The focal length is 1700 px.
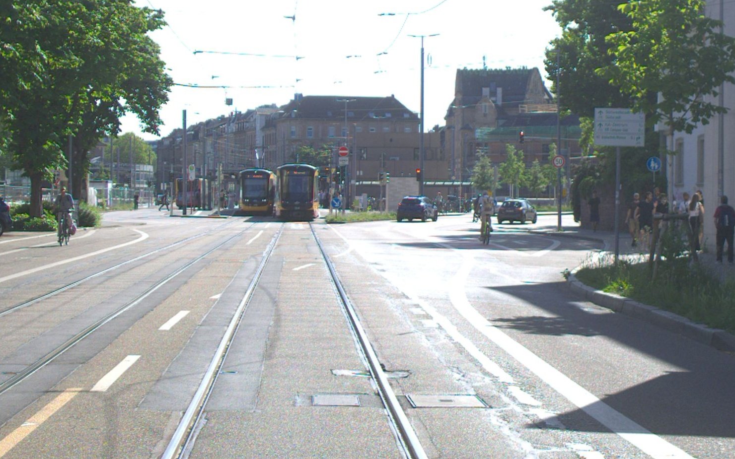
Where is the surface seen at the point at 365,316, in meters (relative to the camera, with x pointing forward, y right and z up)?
(22.45, -0.03, -1.15)

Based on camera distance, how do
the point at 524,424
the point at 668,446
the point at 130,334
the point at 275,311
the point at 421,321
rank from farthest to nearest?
the point at 275,311 → the point at 421,321 → the point at 130,334 → the point at 524,424 → the point at 668,446

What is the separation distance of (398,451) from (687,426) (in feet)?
8.57

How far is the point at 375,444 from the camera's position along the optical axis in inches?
427

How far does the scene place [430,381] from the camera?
14576 millimetres

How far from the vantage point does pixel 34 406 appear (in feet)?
40.7

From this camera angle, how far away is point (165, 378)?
14.6 metres

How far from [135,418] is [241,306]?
12077 millimetres

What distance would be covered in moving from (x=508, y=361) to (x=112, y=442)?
6.45m

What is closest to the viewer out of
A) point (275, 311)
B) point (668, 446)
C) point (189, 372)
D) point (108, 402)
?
point (668, 446)

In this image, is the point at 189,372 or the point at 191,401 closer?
the point at 191,401

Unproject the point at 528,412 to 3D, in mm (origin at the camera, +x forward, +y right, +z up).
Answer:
(12540, 1187, -1337)

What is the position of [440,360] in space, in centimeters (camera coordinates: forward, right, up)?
(1637, 70, -126)

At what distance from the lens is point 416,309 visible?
23.4 meters

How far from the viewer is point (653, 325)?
22663mm

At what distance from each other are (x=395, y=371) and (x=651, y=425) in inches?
154

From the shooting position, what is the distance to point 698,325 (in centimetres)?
2060

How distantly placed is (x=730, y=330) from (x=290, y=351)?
5.49 metres

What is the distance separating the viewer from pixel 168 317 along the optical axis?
21458 millimetres

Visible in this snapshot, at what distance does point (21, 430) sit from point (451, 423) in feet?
9.57

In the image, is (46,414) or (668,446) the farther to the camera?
(46,414)

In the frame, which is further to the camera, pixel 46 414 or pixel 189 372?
pixel 189 372

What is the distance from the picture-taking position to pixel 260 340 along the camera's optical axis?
18.3 m
